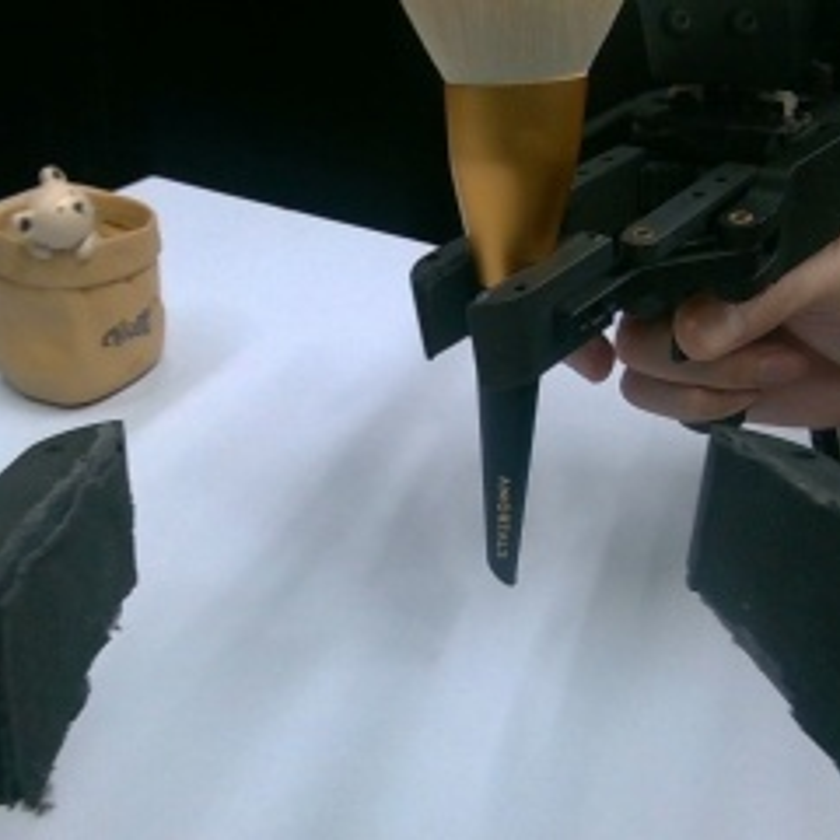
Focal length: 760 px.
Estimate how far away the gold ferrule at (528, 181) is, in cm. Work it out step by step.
Real size ≈ 2.6 cm
Endpoints: (458, 186), (569, 179)
Size in the image = √((569 - 458)² + (186 - 179)²) = 111 px
Depth = focal length · real size / size in the image = 760 · 2.6 / 111 = 17.8 cm
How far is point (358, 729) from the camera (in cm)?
23.5
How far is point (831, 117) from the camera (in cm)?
19.4
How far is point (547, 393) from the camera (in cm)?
40.4
